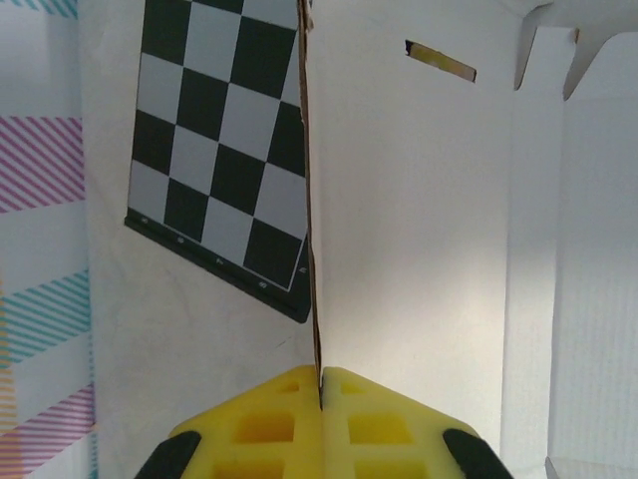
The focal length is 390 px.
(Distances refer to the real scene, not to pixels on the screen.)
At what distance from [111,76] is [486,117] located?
0.32 m

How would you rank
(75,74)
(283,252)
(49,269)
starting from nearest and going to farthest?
(283,252), (75,74), (49,269)

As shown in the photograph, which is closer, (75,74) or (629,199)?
(629,199)

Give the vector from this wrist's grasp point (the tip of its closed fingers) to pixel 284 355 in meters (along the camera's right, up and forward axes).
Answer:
(-0.028, -0.066, 0.252)

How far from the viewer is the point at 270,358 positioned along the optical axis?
0.35 meters

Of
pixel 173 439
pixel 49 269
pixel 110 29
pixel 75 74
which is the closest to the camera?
pixel 173 439

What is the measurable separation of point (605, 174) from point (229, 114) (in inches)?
8.59

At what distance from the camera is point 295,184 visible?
25.0 centimetres

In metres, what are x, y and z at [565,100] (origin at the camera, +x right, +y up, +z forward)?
(0.127, 0.071, 0.196)

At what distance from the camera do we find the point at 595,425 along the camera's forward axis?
0.23 m

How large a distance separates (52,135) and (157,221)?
6.36 inches

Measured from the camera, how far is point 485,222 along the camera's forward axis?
0.21 meters

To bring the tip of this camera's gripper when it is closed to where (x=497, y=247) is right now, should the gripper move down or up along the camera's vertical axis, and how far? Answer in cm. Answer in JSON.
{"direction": "up", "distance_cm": 3.1}

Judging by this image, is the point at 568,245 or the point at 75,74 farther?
the point at 75,74

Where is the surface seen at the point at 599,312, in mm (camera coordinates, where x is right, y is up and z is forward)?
(156, -39, 212)

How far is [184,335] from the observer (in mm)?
397

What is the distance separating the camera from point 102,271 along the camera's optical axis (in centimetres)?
43.2

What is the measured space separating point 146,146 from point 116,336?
260mm

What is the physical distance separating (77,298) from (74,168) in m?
0.16

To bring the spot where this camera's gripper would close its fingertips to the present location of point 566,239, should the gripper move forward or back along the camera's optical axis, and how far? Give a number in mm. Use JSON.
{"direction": "forward", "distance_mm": 118}

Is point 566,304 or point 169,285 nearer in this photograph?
point 566,304

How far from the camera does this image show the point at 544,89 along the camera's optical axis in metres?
0.20

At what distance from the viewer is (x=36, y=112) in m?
0.35

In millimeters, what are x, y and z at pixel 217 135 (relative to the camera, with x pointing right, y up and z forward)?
(-66, 72, 266)

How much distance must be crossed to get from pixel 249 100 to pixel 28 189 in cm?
26.4

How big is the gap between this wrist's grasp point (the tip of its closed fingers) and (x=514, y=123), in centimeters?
17.7

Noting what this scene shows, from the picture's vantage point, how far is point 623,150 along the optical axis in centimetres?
19.0
